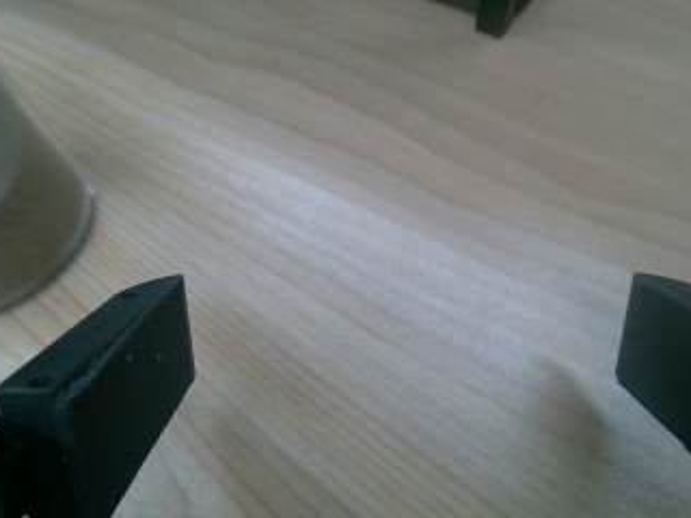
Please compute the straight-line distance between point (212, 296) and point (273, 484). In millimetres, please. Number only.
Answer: 56
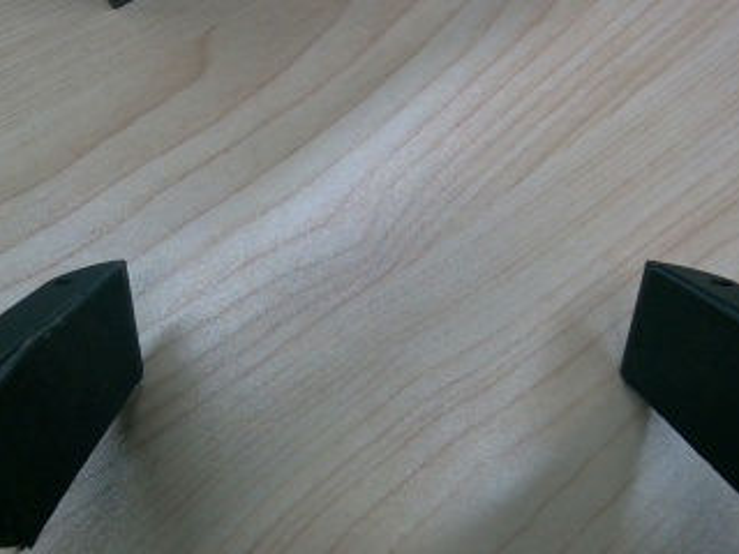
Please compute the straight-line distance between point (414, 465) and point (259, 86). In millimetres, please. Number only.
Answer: 94
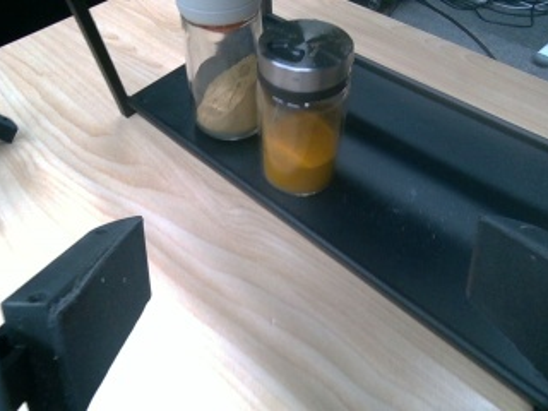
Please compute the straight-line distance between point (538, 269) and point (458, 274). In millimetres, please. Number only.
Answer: 189
